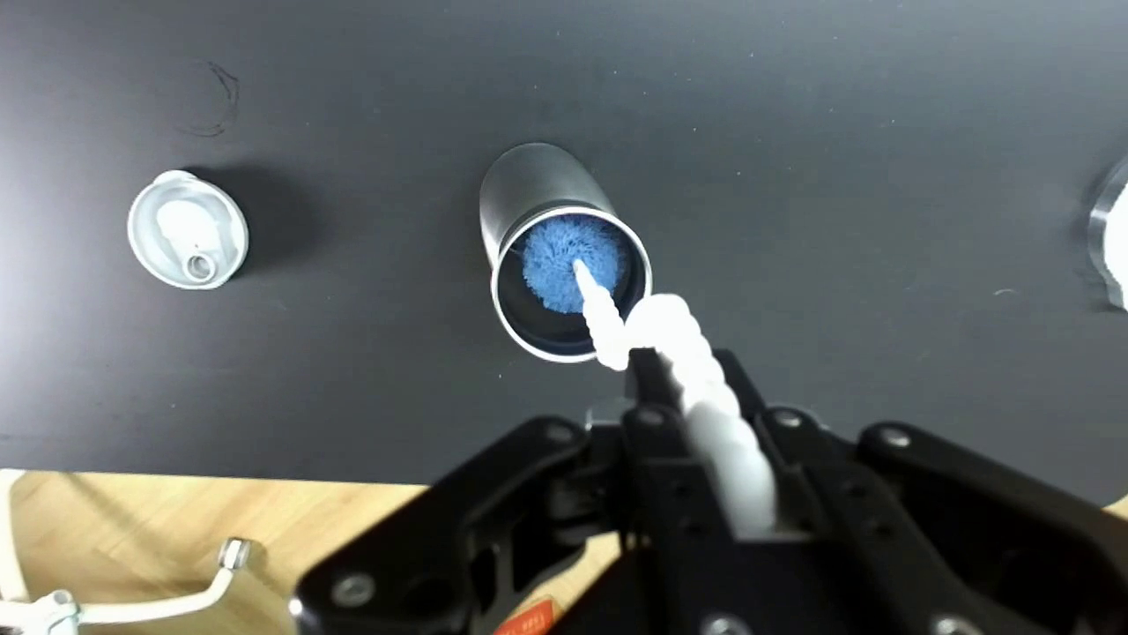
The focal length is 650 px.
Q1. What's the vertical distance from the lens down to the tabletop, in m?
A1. It's 0.556 metres up.

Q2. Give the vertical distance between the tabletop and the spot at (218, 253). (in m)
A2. Its height is 0.016 metres.

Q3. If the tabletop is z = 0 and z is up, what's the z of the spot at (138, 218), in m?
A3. Its height is 0.015 metres.

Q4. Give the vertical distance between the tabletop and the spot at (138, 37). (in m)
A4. It's 0.000 metres up.

